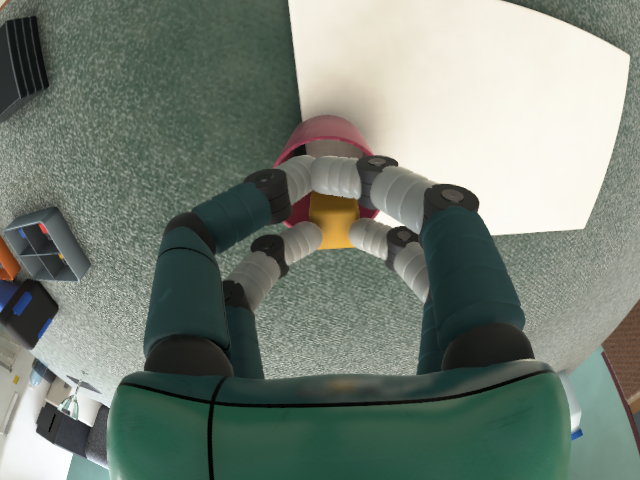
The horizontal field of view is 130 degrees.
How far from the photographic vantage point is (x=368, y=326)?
38.3cm

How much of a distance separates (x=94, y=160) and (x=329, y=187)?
0.279 metres

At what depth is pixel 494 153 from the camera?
0.209m

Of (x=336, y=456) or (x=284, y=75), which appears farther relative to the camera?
(x=284, y=75)

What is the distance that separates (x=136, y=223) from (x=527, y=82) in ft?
1.364

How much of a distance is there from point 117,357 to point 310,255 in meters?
0.597

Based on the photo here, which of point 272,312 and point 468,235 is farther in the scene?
point 272,312

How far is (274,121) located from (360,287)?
0.211 m

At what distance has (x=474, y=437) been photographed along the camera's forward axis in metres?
0.025

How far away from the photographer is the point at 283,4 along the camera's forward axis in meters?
0.154

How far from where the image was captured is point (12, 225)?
0.804 feet

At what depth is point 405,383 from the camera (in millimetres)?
36

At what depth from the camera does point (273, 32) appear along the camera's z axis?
0.168m

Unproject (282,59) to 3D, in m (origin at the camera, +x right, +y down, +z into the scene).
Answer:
(-0.028, -0.136, 0.182)

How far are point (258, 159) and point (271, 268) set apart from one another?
5.65 inches

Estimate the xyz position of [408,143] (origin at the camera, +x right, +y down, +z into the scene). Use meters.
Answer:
(0.071, -0.077, 0.210)

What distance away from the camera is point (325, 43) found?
0.540 ft

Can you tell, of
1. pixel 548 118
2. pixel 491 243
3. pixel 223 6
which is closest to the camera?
pixel 491 243

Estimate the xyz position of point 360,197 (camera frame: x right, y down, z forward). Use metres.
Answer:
(0.015, -0.016, 0.107)

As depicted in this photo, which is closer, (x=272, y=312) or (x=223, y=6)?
(x=223, y=6)

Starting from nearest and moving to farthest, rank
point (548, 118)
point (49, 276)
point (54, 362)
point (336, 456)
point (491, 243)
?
point (336, 456), point (491, 243), point (548, 118), point (49, 276), point (54, 362)

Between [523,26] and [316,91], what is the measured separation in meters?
0.182

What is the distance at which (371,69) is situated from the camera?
17.5cm
